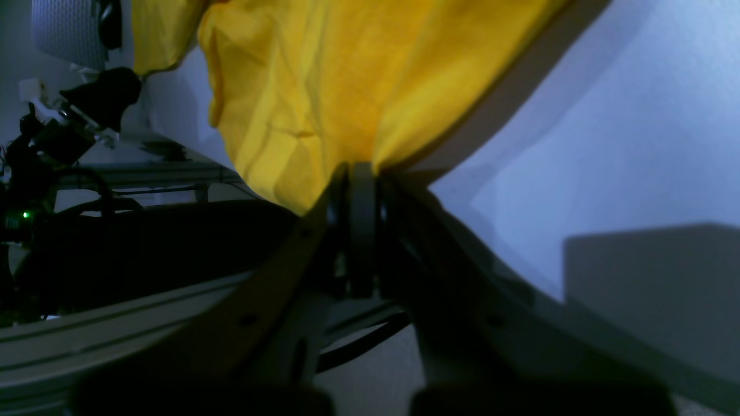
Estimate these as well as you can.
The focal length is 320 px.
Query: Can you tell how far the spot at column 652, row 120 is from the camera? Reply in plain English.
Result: Depth: 0.064 metres.
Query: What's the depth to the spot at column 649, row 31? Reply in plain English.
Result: 0.062 metres.
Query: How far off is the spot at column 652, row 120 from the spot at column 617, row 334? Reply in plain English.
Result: approx 0.050 metres
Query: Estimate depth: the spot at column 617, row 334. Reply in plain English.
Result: 0.076 metres.
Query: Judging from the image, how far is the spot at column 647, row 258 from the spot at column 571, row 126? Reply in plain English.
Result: Around 0.034 metres.
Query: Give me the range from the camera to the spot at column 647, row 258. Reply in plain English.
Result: That's 0.069 metres.
